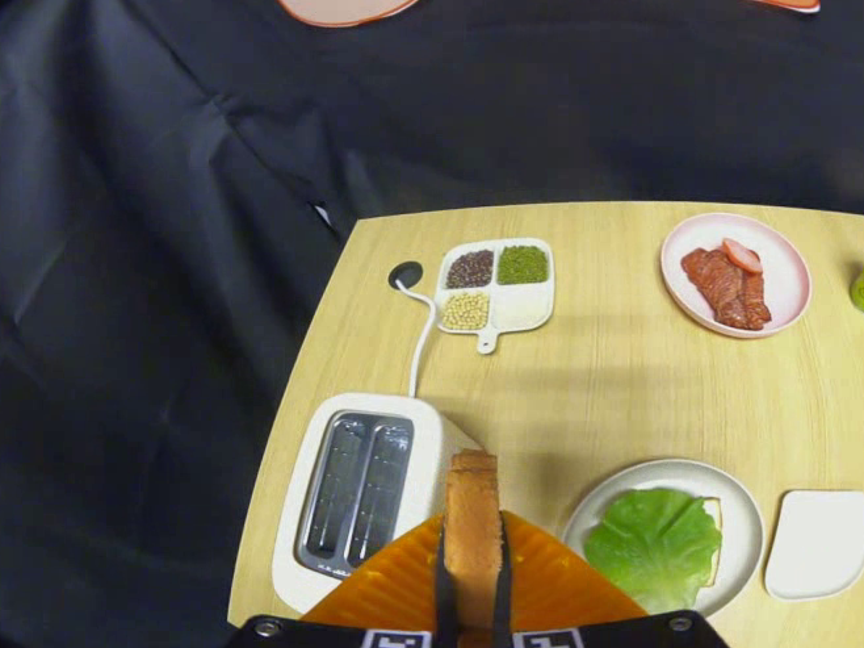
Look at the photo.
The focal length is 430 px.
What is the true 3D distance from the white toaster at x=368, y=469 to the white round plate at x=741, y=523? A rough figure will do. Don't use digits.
Thirty-six centimetres
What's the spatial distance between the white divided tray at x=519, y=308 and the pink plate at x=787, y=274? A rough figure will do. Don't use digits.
Thirty-eight centimetres
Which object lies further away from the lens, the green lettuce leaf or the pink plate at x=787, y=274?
The pink plate
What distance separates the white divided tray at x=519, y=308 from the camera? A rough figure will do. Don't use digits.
Fifty-three centimetres
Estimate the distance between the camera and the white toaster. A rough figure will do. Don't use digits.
Thirty-one centimetres
